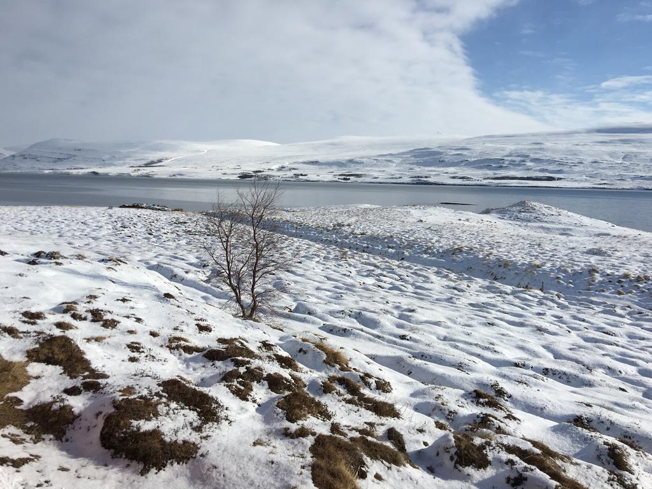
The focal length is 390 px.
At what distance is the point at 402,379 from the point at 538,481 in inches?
139

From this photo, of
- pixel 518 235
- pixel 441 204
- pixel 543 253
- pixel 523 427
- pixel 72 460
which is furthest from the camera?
pixel 441 204

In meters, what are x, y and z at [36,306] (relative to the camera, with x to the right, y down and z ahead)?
(-5.61, 1.20, 7.50)

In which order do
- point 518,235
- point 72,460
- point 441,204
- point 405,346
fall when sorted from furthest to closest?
point 441,204 → point 518,235 → point 405,346 → point 72,460

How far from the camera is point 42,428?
4688 millimetres

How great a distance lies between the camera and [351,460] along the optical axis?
15.7ft

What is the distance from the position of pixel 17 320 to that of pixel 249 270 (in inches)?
251

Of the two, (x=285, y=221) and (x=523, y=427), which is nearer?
(x=523, y=427)

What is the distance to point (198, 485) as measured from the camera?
423cm

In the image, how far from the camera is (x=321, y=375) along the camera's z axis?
740 centimetres

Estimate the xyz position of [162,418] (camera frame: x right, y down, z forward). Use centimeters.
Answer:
(-213, 226, 502)

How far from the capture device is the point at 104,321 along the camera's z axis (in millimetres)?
7574

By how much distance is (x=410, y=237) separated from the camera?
956 inches

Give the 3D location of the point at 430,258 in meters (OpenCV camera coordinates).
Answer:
(5.52, 0.73, 20.50)

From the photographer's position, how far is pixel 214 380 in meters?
6.35

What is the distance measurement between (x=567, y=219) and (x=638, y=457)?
35.3 m

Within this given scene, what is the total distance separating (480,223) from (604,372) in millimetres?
24408

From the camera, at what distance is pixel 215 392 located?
5.93 m

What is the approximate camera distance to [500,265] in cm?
1872

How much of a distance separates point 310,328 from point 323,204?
142 feet

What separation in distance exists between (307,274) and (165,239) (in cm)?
876

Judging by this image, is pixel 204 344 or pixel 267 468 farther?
pixel 204 344
